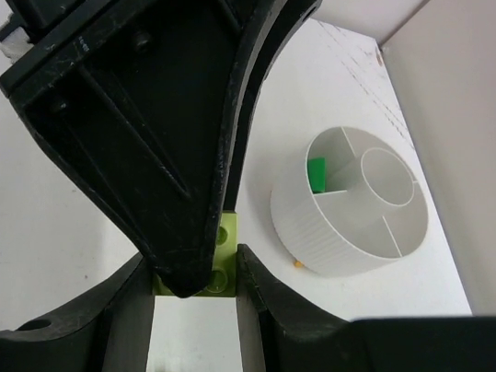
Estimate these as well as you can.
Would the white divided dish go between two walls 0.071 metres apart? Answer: no
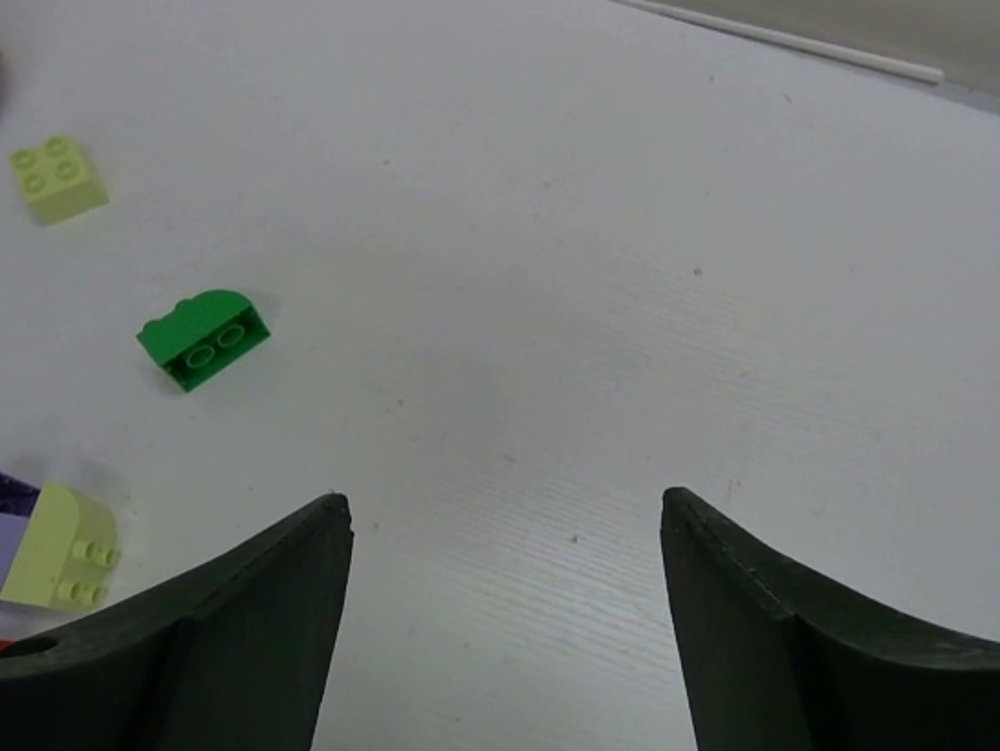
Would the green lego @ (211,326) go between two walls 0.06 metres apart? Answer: yes
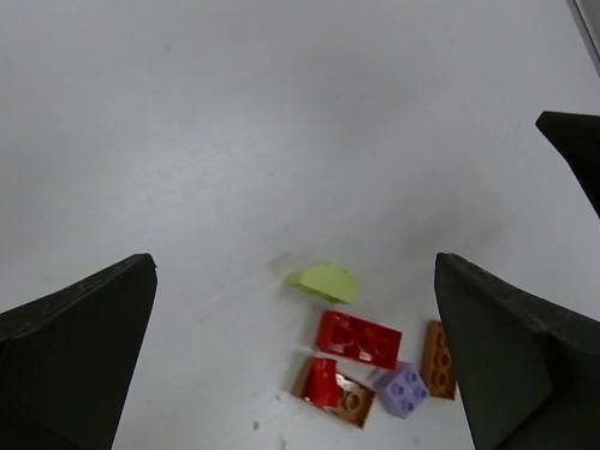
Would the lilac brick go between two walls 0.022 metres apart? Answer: no
